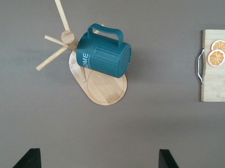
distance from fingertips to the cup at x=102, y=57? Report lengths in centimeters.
26.8
